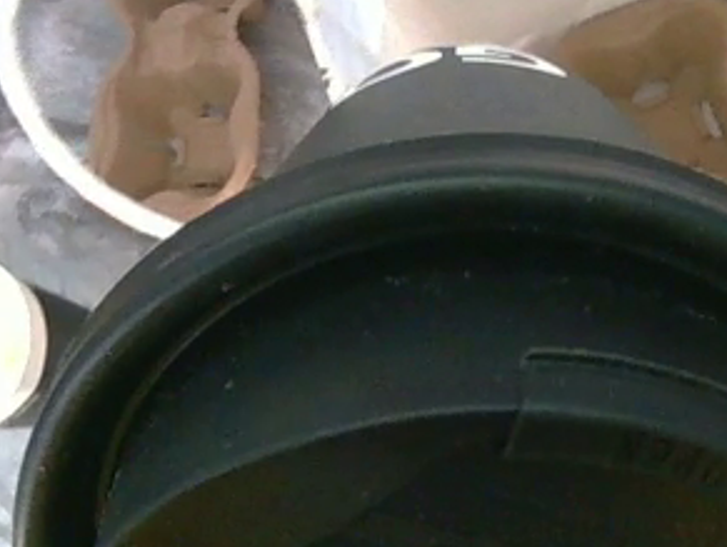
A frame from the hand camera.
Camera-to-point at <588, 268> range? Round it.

7 centimetres.

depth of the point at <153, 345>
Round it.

8 centimetres.

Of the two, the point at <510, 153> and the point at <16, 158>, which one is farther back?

The point at <16, 158>.

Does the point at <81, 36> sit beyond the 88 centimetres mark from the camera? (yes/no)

No.

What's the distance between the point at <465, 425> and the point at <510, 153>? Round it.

2 centimetres.

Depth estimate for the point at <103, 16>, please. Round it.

64 centimetres.

